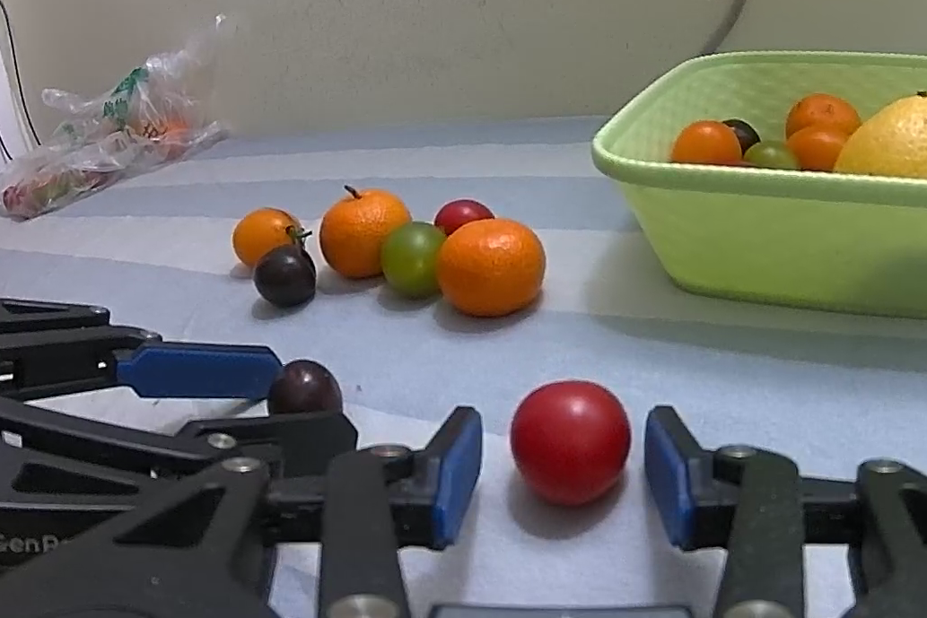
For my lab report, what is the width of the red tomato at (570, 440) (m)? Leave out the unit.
0.027
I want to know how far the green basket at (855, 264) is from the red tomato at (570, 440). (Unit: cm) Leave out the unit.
11.0
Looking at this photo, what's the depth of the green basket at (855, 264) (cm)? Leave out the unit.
19.0
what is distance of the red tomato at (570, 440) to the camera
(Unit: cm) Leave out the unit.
13.5
